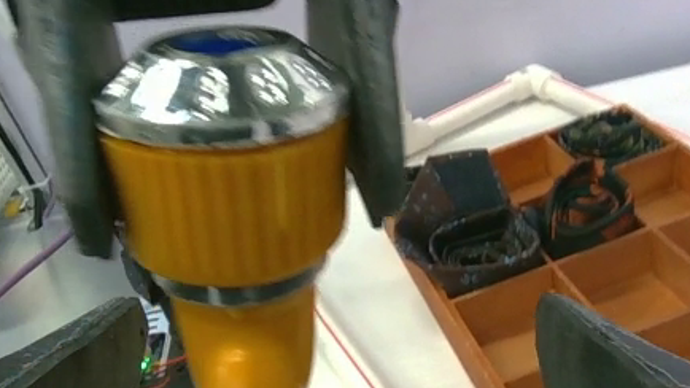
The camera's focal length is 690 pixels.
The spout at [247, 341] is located 4.2 cm from the end effector's fingertips.
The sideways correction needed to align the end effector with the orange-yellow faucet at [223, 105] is 1.6 cm left.
